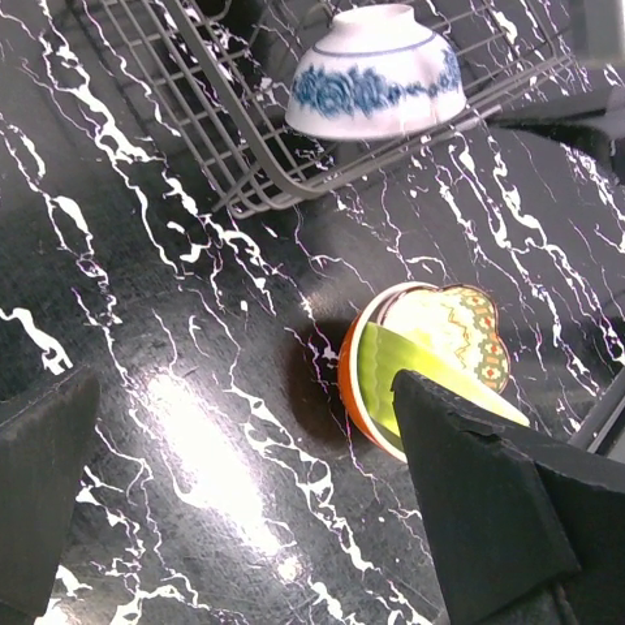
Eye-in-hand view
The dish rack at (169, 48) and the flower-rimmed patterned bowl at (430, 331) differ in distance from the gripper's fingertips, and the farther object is the dish rack.
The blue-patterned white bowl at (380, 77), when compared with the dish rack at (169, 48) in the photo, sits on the right.
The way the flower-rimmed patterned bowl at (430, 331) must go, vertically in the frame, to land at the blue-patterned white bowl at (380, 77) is up.
